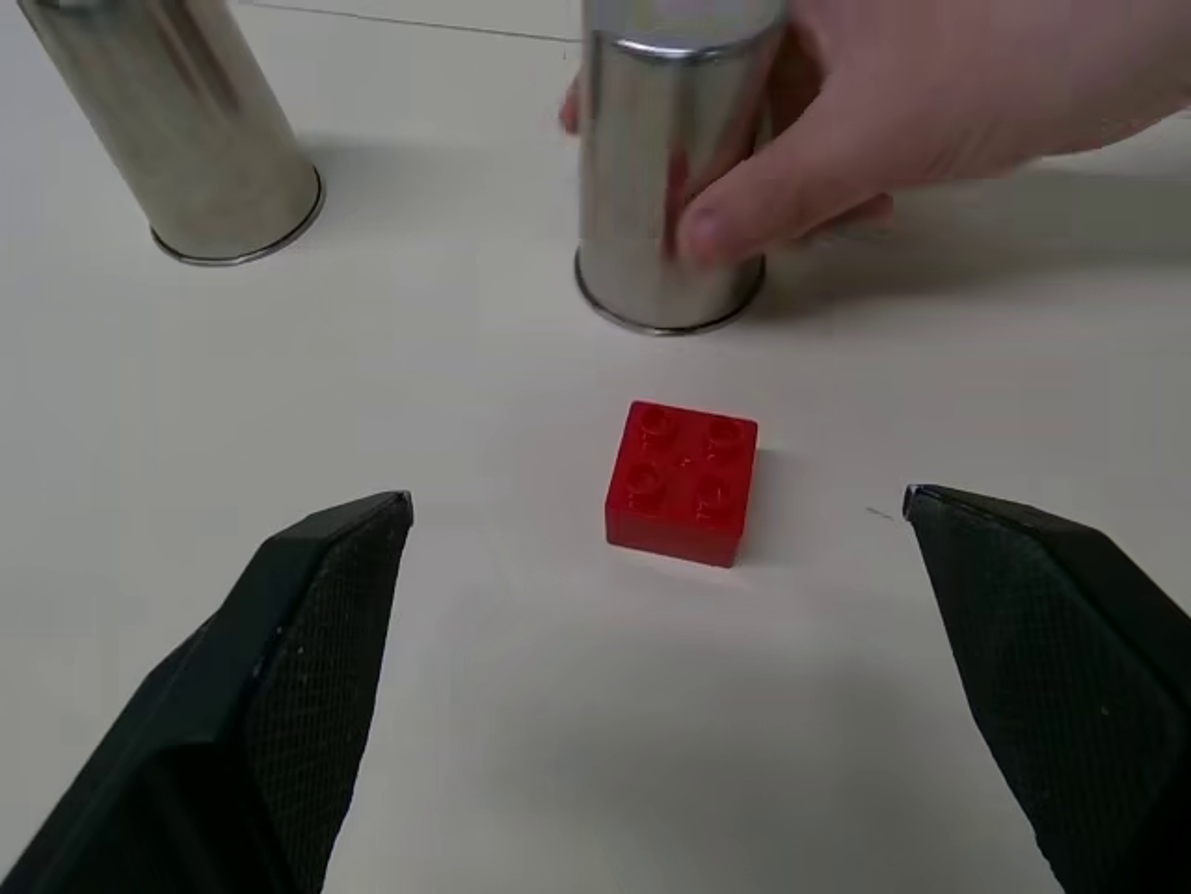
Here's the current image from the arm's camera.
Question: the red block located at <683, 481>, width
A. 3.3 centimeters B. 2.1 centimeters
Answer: A. 3.3 centimeters

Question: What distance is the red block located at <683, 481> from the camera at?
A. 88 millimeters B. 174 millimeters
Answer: B. 174 millimeters

